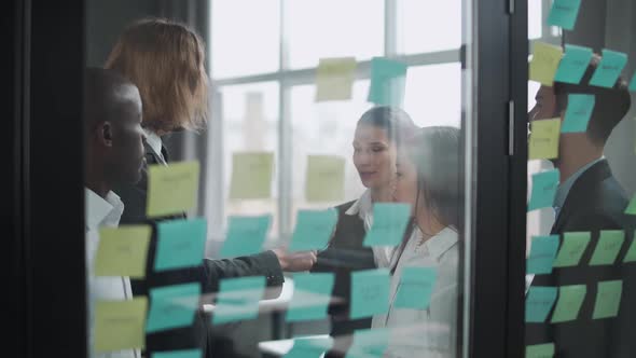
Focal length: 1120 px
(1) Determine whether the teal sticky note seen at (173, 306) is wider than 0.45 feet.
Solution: no
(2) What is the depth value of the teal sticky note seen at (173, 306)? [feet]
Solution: about 5 feet
